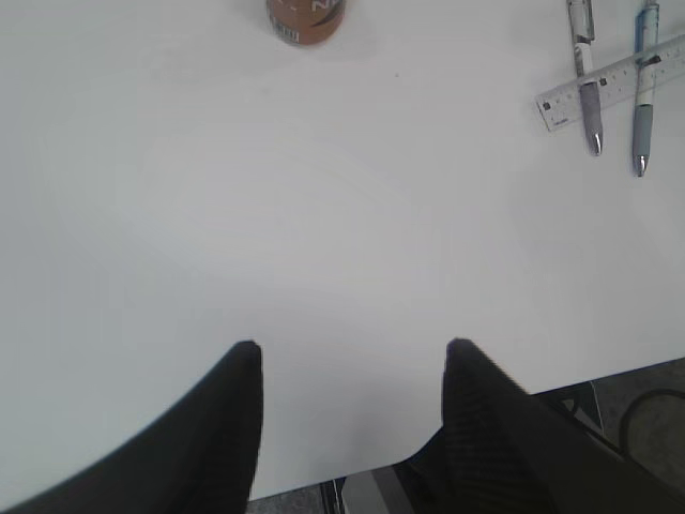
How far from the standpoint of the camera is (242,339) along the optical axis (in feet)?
1.24

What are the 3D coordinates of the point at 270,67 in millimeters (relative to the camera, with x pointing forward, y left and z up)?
(393, 54, 128)

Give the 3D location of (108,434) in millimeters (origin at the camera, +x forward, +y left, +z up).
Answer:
(365, 161, -134)

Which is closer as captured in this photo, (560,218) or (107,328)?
(107,328)

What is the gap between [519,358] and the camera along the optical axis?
0.40m

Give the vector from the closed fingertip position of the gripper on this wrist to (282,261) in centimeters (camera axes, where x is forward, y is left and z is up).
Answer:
(26.4, 4.7, 1.6)

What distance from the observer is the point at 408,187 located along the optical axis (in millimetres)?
397

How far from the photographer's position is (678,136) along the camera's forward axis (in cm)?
41.9

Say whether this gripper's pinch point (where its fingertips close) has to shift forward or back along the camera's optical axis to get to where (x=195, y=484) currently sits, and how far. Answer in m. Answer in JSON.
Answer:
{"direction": "back", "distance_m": 0.047}

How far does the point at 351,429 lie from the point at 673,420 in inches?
43.12

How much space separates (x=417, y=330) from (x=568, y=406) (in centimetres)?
69.1

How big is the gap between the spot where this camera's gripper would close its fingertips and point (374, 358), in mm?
272

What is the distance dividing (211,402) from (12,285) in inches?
13.54

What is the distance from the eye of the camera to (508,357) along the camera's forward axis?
395 mm

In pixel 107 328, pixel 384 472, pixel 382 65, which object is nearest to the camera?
pixel 107 328

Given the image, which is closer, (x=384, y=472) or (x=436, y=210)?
(x=436, y=210)

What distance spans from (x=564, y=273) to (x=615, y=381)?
0.91m

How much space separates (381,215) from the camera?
1.290ft

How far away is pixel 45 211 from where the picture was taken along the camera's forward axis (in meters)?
0.37

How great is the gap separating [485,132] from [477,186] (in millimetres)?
43

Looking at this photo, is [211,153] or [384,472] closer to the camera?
[211,153]

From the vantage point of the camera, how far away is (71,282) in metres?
0.37

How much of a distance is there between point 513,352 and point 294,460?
7.01 inches

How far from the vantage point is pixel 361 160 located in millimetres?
395

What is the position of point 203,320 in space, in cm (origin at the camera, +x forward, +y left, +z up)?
(37.6, 9.9, -5.8)

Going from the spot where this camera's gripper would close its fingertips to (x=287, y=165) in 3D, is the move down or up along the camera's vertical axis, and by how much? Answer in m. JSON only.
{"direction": "up", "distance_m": 0.087}

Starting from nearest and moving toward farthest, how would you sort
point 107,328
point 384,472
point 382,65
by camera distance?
point 107,328 < point 382,65 < point 384,472
